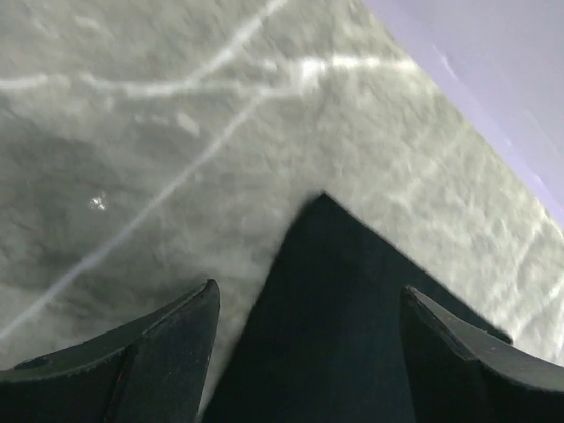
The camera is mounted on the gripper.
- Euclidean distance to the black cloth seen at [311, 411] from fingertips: 2.9 inches
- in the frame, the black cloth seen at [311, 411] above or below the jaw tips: below
